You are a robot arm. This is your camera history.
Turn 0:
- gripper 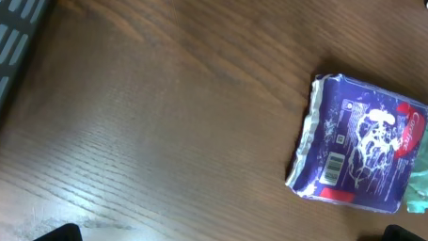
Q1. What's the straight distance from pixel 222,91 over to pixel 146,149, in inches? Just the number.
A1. 3.9

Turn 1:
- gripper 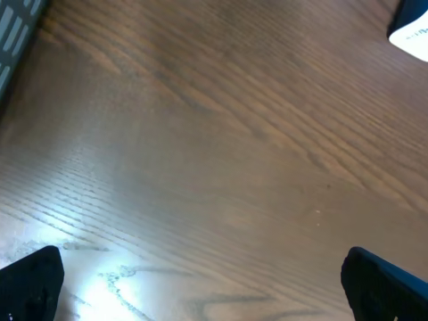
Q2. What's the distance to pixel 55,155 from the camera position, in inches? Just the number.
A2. 11.3

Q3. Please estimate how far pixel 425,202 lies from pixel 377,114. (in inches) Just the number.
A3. 6.3

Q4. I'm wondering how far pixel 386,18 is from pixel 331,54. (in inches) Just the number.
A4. 3.6

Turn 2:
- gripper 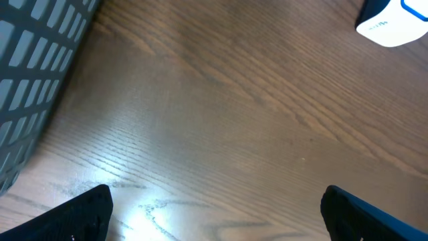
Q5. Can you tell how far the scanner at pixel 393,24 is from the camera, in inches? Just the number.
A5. 12.8

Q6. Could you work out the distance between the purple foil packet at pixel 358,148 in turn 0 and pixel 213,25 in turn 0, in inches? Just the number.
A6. 7.6

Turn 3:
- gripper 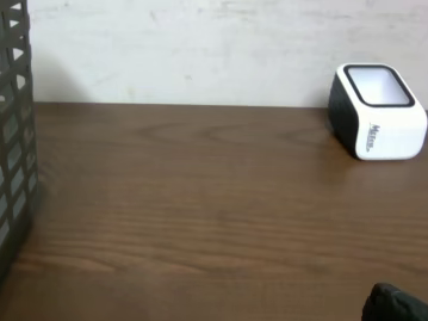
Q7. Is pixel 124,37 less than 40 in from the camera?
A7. yes

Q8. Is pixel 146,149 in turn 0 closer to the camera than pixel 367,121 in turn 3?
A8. yes

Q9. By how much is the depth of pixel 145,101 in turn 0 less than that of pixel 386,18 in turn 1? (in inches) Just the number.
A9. 2.3

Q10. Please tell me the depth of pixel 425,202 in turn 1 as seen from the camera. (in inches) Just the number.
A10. 17.1

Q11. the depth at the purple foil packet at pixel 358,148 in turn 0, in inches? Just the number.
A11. 11.6

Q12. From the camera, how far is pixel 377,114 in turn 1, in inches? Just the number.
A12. 15.4

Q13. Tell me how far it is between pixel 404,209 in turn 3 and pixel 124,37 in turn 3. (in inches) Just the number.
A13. 16.2

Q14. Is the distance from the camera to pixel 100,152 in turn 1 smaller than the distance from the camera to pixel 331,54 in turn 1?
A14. yes

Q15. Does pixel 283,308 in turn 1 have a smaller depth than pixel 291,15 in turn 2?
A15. no

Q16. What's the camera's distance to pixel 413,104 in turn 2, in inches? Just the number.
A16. 16.6

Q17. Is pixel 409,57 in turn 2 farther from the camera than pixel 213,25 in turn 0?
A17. yes

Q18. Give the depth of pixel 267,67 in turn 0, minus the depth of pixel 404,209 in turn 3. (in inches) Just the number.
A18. -3.4

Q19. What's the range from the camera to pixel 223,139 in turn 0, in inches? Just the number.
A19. 13.1

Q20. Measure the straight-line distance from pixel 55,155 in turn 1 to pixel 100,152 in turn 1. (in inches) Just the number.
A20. 1.7

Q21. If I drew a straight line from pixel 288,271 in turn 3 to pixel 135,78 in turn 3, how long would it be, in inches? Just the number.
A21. 14.6

